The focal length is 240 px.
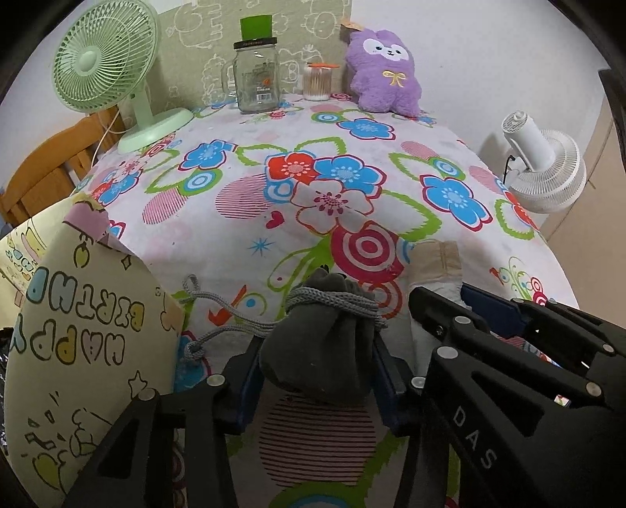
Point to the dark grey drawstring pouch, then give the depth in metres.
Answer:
(321, 348), 0.083 metres

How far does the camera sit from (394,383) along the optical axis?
0.240ft

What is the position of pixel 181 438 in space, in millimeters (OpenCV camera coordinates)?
(-71, 87, 90)

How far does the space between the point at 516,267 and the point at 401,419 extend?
7.32 inches

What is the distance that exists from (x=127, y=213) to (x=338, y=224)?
220 mm

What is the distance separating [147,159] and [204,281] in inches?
10.99

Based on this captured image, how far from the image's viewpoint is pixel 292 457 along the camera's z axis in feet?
0.299

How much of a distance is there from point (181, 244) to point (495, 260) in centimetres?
25.6

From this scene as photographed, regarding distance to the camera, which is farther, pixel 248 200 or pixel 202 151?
pixel 202 151

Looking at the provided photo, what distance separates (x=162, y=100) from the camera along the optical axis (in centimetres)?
36.4

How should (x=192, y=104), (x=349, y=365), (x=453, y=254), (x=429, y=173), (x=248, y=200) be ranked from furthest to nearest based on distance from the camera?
1. (x=192, y=104)
2. (x=429, y=173)
3. (x=248, y=200)
4. (x=453, y=254)
5. (x=349, y=365)

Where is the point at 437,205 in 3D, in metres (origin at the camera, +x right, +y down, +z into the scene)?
(0.112, -0.063, 0.195)

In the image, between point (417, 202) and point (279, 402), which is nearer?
point (279, 402)

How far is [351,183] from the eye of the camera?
0.680 ft

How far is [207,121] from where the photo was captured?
0.333m

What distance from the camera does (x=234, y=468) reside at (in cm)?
8.6

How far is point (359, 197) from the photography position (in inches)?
7.71

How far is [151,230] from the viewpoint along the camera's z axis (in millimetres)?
176
